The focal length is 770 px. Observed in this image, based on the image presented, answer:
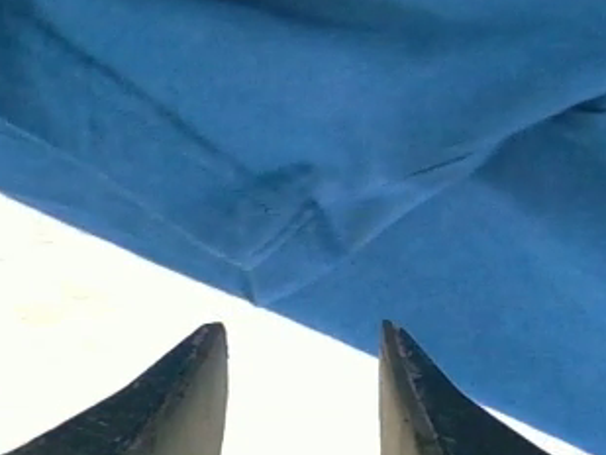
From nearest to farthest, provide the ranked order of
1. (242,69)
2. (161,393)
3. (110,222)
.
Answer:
(161,393) < (242,69) < (110,222)

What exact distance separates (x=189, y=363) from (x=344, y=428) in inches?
5.81

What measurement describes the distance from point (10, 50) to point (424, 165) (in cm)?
10.9

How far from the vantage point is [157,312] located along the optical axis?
255mm

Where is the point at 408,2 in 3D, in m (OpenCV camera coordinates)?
(0.024, -0.051, 0.177)

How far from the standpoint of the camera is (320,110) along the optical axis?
198 millimetres

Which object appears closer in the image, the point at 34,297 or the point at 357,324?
the point at 357,324

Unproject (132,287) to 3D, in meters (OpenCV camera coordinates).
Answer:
(-0.055, 0.020, 0.253)

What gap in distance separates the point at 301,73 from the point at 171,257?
7.1cm

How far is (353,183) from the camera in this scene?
204mm

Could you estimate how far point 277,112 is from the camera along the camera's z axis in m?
0.202

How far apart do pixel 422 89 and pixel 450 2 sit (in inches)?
0.84

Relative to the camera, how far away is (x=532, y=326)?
0.211 meters

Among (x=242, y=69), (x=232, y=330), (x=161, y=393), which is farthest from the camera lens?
(x=232, y=330)

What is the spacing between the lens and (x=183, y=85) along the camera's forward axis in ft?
0.671

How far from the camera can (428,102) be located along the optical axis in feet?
0.611

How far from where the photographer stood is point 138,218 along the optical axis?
0.222 metres

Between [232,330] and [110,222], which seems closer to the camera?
[110,222]

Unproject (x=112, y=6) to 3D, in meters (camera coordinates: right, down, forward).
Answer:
(-0.048, -0.055, 0.196)

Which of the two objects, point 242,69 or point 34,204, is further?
point 34,204

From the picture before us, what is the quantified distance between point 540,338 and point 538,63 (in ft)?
0.262

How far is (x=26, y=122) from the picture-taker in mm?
201
